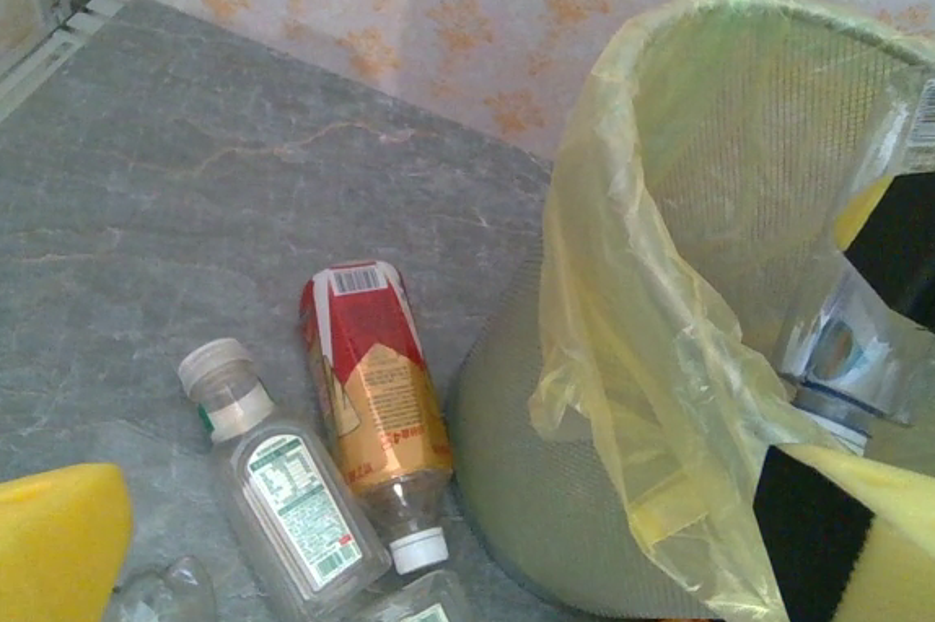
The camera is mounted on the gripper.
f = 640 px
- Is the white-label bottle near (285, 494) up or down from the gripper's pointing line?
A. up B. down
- B
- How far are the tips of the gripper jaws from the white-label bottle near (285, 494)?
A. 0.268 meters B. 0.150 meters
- A
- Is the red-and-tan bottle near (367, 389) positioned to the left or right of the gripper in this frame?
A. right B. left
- B
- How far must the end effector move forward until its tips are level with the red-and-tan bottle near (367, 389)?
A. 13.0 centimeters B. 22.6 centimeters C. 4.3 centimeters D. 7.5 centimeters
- B
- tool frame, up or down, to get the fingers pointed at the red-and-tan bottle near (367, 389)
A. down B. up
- A
